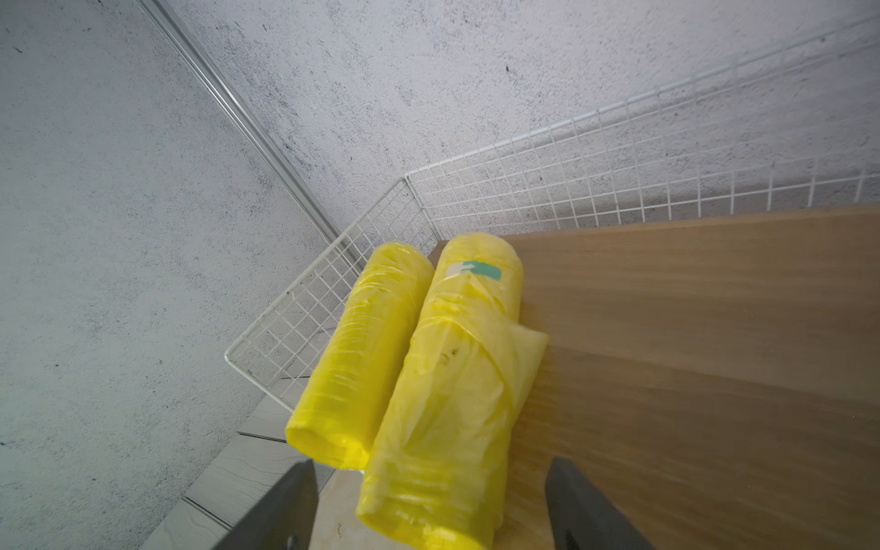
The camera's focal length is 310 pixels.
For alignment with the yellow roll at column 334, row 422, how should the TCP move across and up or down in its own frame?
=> 4.8 cm left, then 2.9 cm down.
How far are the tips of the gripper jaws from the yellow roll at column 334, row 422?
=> 7.0 cm.
